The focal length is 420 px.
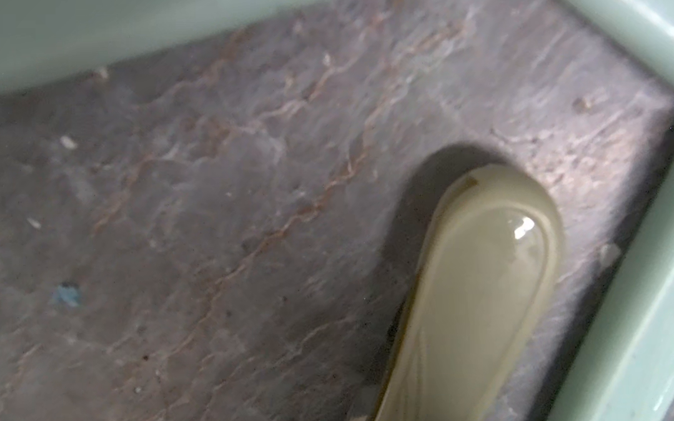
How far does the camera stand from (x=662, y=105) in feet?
0.204

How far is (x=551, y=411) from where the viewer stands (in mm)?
81

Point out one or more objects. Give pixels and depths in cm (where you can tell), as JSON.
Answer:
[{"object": "beige knife", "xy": [458, 341]}, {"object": "floor", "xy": [102, 297], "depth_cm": 7.9}]

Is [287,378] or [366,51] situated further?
[287,378]

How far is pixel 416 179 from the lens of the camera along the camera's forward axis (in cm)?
6.9

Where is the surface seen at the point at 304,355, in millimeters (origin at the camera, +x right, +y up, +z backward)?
(-6, -27, -81)

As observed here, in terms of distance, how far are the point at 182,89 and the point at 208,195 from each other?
1.6 cm

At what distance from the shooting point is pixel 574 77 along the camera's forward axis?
0.062m

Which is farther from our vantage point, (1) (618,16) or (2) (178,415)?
(2) (178,415)

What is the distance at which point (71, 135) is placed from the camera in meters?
0.069

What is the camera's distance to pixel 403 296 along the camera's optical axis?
76 millimetres

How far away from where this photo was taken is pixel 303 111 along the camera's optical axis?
0.066 m

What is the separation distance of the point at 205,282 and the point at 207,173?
19 millimetres

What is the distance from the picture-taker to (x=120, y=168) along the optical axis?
0.231 ft

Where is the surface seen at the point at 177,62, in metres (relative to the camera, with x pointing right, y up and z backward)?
(-0.023, 0.020, -0.065)

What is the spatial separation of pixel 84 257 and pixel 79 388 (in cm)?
2.8
